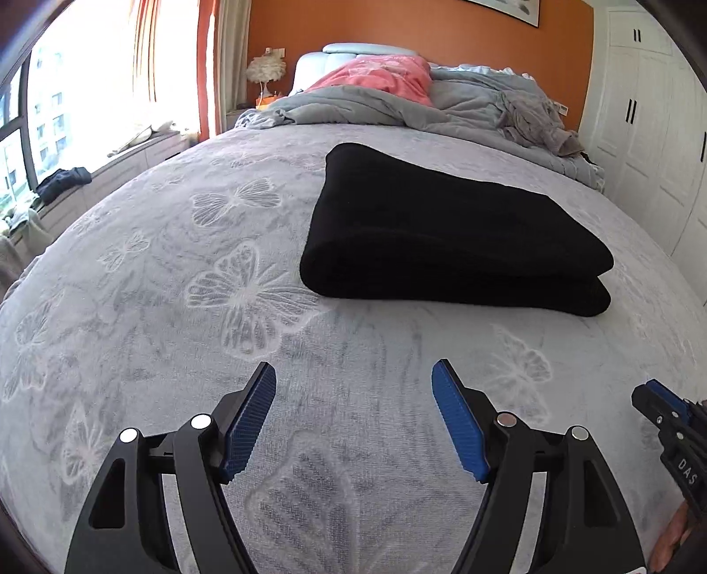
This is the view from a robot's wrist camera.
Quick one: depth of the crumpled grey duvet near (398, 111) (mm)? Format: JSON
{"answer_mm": 863}
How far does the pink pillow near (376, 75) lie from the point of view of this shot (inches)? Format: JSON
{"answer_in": 36.4}
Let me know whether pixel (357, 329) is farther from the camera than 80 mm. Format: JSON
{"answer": true}
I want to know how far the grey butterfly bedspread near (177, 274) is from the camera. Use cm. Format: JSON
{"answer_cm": 19.6}
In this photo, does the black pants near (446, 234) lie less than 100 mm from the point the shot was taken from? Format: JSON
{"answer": false}
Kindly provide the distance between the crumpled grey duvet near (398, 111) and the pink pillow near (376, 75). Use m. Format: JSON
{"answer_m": 0.290}
